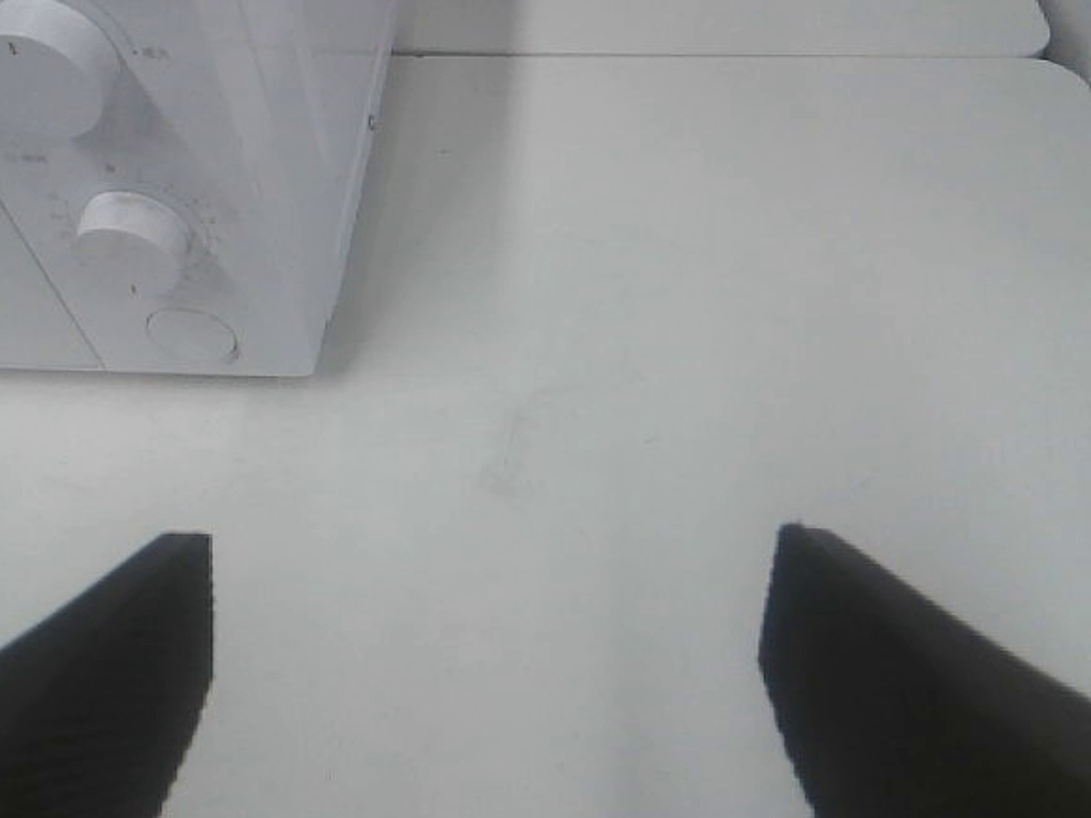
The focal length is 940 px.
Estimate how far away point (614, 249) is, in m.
0.467
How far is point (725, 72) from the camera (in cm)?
54.5
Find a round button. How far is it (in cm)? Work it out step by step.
Location: (44, 61)
Endpoints: (15, 123), (73, 7)
Span in the image = √((73 − 15)² + (123 − 7)²) = 130 px
True span ≈ 3.9 cm
Distance = focal length × true span / span in the image = 940 × 3.9 / 130 = 28.2 cm
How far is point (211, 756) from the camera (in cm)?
33.0
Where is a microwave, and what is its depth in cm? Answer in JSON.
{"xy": [132, 125], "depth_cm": 29.9}
